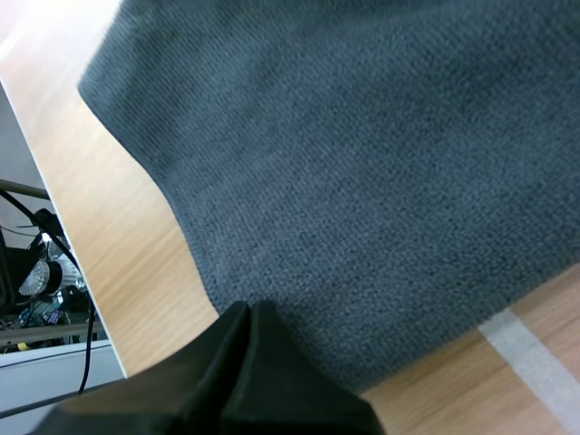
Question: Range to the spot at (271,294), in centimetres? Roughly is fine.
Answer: 12 centimetres.

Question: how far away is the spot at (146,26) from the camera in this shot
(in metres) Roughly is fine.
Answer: 0.15 metres.

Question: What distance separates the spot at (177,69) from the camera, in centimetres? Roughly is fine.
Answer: 15 centimetres.

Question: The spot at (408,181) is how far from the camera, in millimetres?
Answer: 116 millimetres.

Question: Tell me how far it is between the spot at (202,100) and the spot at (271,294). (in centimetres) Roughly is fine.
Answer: 8 centimetres.

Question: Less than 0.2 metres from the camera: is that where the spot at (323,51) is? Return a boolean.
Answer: True

